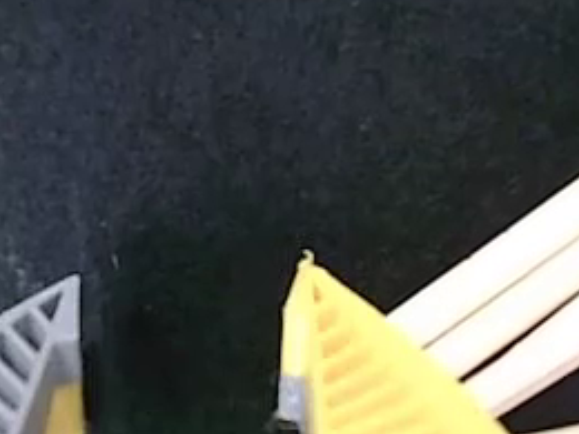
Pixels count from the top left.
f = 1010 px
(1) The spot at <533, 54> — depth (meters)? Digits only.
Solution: 0.128
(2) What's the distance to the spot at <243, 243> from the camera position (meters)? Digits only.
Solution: 0.129
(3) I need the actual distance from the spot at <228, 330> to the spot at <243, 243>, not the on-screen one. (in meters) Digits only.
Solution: 0.011
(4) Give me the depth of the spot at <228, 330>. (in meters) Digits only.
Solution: 0.131
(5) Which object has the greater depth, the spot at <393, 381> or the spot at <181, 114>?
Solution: spot at <181, 114>
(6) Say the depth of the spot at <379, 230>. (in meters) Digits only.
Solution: 0.130
